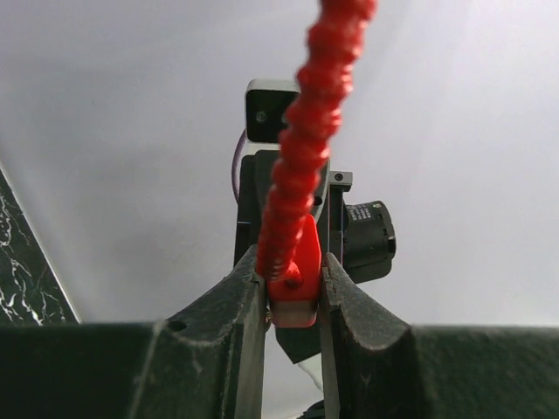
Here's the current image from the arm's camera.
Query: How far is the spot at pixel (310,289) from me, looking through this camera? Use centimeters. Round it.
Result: 12 centimeters
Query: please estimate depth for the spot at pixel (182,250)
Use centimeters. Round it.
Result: 70 centimeters
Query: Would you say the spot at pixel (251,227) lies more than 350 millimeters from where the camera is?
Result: no
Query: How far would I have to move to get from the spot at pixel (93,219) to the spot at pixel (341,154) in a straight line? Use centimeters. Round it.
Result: 45 centimeters
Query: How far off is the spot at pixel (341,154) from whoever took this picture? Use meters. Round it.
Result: 0.65 meters
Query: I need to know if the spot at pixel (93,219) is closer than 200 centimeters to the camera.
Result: yes
